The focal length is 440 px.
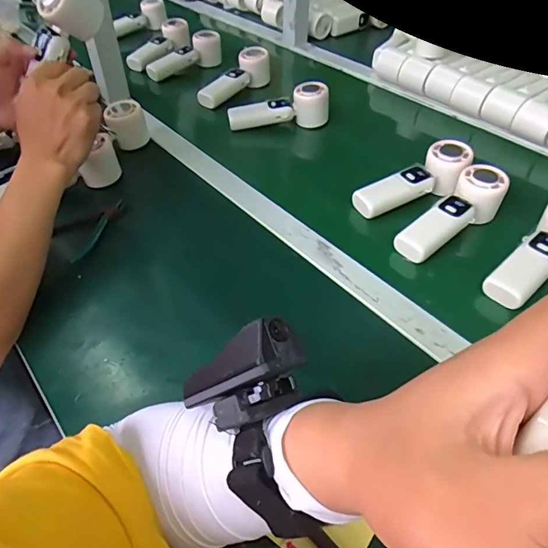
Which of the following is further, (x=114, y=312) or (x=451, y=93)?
(x=451, y=93)

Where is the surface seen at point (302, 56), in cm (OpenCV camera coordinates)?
(6.4, -49.4, 99.3)

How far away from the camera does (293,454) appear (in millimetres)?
187

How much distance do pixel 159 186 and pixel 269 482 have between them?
19.32 inches

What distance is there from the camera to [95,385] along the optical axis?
0.395 m

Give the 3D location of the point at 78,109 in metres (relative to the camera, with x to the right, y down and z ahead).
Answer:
(-0.204, -0.171, 0.451)

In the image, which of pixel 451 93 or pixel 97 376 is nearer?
pixel 97 376

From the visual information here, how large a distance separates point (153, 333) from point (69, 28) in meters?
0.379

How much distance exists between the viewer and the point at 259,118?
2.320 ft

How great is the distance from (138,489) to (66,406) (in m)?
0.177

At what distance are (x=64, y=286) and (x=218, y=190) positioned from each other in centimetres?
24.0

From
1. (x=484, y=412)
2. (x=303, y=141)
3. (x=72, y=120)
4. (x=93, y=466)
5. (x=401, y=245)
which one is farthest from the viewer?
(x=303, y=141)

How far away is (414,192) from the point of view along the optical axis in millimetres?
566

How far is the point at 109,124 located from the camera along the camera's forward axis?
625 mm

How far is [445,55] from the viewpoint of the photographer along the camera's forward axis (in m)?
0.808

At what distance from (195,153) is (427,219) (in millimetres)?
378

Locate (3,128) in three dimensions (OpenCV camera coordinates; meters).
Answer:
(-0.363, -0.196, 0.580)

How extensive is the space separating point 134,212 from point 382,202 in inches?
12.70

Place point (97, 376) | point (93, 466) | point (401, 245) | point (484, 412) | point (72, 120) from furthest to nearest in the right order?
point (401, 245) → point (72, 120) → point (97, 376) → point (93, 466) → point (484, 412)

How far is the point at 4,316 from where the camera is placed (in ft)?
1.288

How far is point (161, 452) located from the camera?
251mm

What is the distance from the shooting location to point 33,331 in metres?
0.434

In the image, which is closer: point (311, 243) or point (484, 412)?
point (484, 412)
